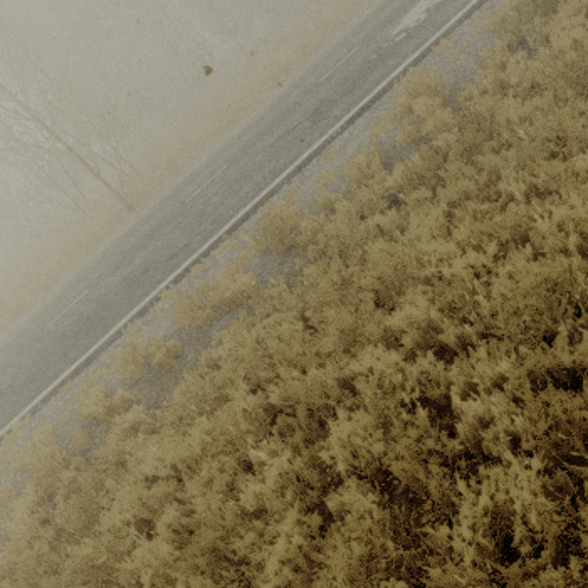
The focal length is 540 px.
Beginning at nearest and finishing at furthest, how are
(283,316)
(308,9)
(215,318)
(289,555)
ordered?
(289,555)
(283,316)
(215,318)
(308,9)

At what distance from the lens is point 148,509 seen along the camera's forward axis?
19.8 ft

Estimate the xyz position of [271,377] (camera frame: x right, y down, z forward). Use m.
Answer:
(-0.28, 0.95, 6.27)

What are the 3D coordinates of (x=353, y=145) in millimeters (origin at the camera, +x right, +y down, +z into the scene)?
(1147, -2930, 10469)

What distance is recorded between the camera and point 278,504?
458cm

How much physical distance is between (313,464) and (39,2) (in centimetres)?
3024

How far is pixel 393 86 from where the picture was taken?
1135cm

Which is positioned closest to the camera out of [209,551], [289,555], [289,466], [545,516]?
[545,516]

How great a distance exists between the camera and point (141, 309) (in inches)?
426

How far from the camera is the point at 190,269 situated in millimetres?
10806

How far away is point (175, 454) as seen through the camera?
19.8 ft

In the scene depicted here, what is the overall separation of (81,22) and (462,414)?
30756 mm

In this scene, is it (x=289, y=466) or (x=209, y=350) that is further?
(x=209, y=350)

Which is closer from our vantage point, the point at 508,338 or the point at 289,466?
the point at 508,338

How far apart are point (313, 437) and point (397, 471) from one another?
140cm

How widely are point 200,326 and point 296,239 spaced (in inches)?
85.6

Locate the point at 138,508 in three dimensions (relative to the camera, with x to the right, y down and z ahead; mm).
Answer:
(-1669, 2269, 5776)

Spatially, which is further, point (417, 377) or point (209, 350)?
point (209, 350)

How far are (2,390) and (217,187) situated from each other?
7002 millimetres

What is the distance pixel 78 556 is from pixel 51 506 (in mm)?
2632

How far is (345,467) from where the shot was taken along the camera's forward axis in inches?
180

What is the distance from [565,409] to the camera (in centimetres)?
399

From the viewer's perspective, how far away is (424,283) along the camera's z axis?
6.15 meters
